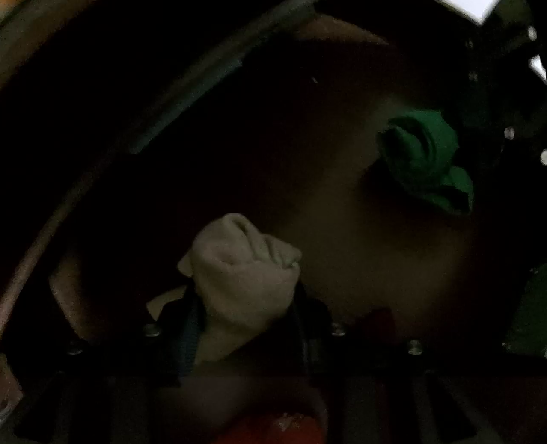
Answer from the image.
### What distance separates the point at (262, 293) from the camera?
A: 305 millimeters B: 170 millimeters C: 548 millimeters D: 95 millimeters
D: 95 millimeters

### The point at (370, 44) further away than the point at (294, 391)?
A: Yes B: No
A: Yes

### Find the distance between the point at (283, 158) and the camera.
A: 182 millimeters B: 115 millimeters
A: 182 millimeters

### Find the difference in distance from the camera, the point at (361, 259) versus the point at (224, 293).
A: 63 millimeters B: 95 millimeters
A: 63 millimeters

### Camera distance of the point at (228, 299)?
A: 93 millimeters B: 166 millimeters
A: 93 millimeters

### Please determine how far apart the point at (262, 293) and the point at (370, 44) are.
A: 380 millimeters B: 267 millimeters C: 188 millimeters
B: 267 millimeters

